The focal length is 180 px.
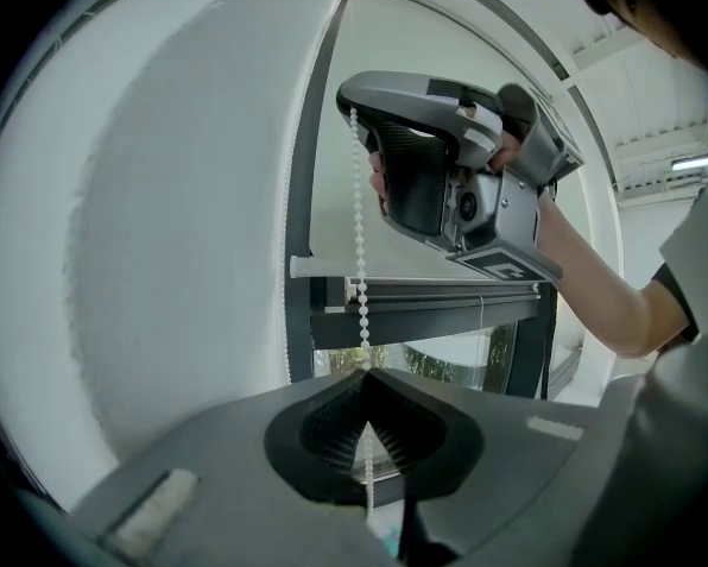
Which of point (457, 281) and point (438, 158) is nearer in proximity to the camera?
point (438, 158)

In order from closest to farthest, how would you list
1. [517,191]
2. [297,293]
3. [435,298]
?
1. [517,191]
2. [297,293]
3. [435,298]

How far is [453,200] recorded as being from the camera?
0.113 meters

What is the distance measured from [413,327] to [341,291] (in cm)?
15.8

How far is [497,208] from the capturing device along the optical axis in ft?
0.247

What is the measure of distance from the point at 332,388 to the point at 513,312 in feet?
1.883

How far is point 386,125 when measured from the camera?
94 mm

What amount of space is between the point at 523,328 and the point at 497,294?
0.308 meters

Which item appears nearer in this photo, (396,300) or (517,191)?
(517,191)

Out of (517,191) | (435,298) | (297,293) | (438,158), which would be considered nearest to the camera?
(517,191)

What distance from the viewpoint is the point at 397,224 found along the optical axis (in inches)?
5.03

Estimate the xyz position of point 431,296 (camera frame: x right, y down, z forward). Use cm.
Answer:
(15.3, 2.6, 33.3)

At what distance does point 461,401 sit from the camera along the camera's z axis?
6.0 centimetres

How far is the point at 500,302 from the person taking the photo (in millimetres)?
384

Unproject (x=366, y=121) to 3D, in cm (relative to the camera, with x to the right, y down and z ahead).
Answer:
(0.7, -10.6, 9.4)

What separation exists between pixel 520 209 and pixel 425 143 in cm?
7.4

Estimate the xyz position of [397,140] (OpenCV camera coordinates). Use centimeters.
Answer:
(2.8, -9.5, 9.9)

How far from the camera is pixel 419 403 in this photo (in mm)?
63

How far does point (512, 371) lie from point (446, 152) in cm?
81.1

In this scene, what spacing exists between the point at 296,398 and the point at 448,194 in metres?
0.154

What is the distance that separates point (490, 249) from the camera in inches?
3.27

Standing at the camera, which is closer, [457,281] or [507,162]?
[507,162]

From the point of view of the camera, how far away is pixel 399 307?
31.5 centimetres
